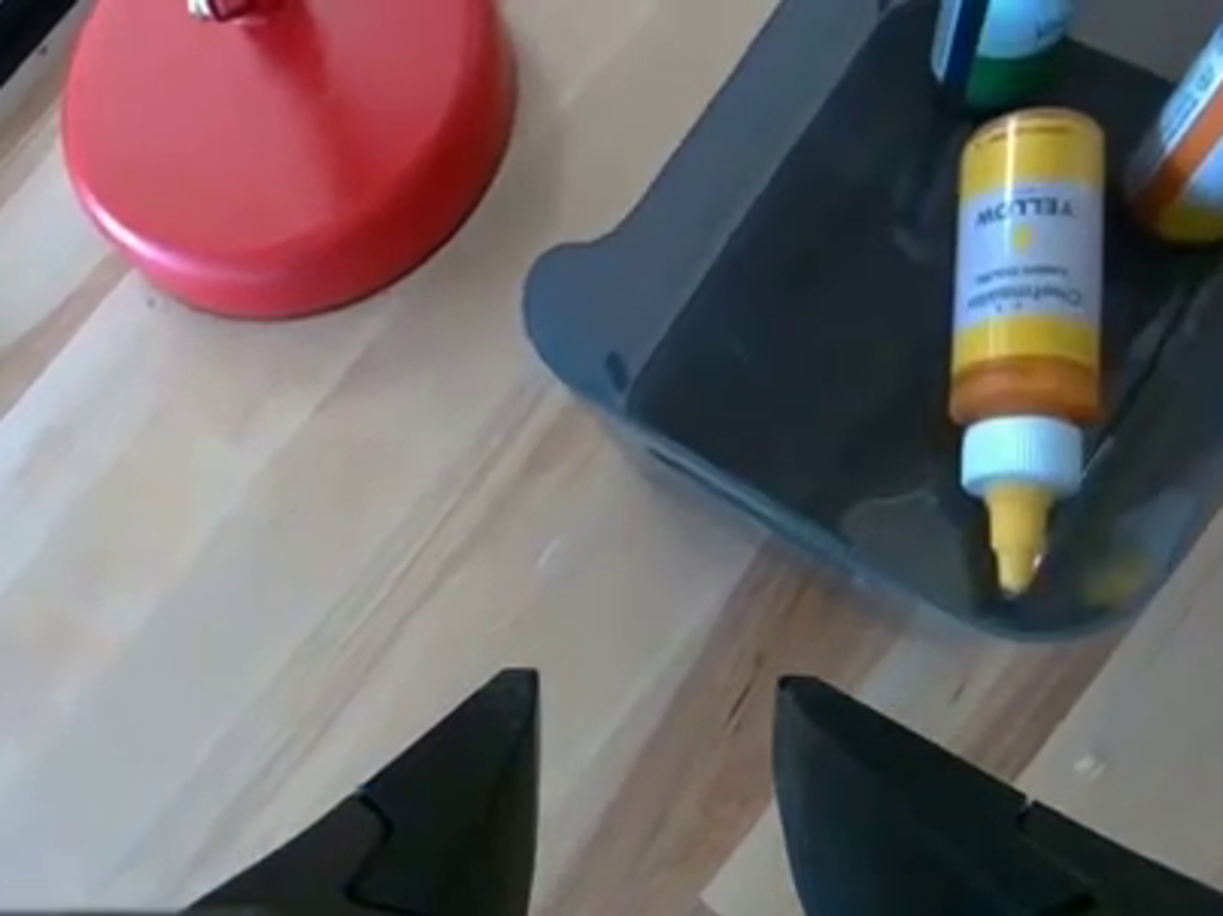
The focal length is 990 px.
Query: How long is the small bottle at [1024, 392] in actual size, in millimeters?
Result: 122 millimeters
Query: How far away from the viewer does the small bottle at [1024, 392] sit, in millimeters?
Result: 237 millimeters
